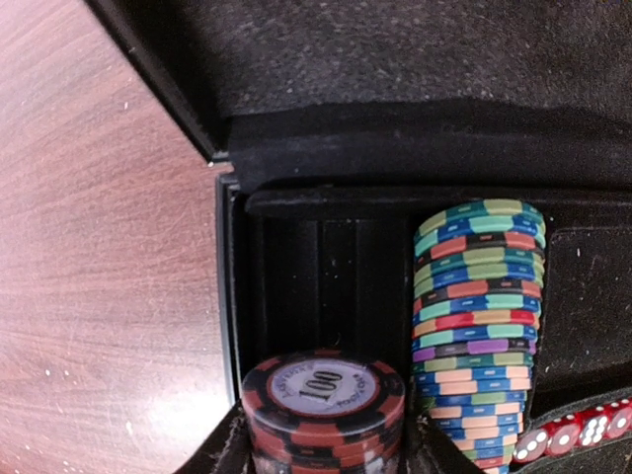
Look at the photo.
Q: So which is further, the point at x=52, y=351 or the point at x=236, y=346?
[a] the point at x=52, y=351 [b] the point at x=236, y=346
A: a
Q: Along the viewing direction, how far away is the point at x=188, y=275?
[a] 72 millimeters [b] 400 millimeters [c] 226 millimeters [d] 127 millimeters
A: d
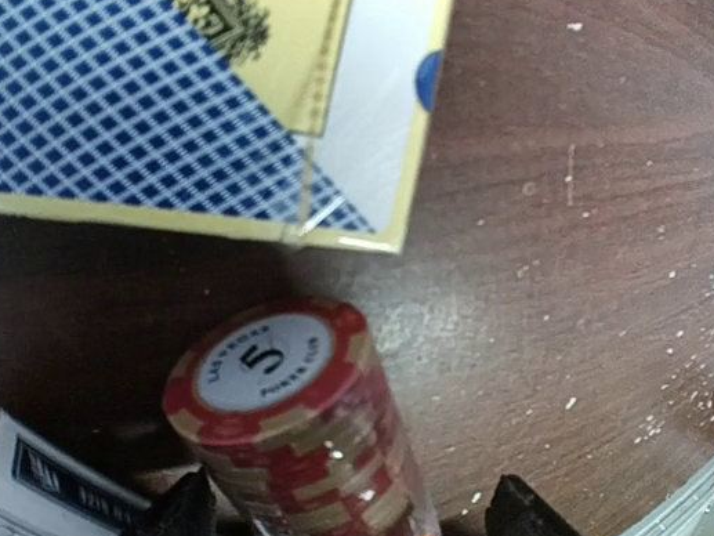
Q: So which is further, the point at x=619, y=127 or the point at x=321, y=276?
[a] the point at x=321, y=276 [b] the point at x=619, y=127
A: b
Q: Along the viewing direction, how far away is the point at x=535, y=86?
[a] 111 millimeters [b] 169 millimeters
A: a
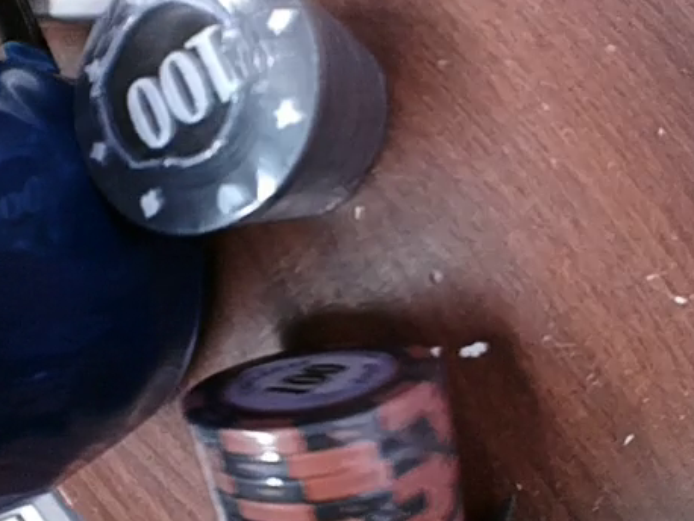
Q: So which is further, the point at x=181, y=476 or the point at x=365, y=449?
[a] the point at x=181, y=476 [b] the point at x=365, y=449
A: a
Q: Along the viewing direction, how far away is the point at x=417, y=131?
[a] 87 millimeters [b] 30 millimeters [c] 149 millimeters [d] 51 millimeters
A: a
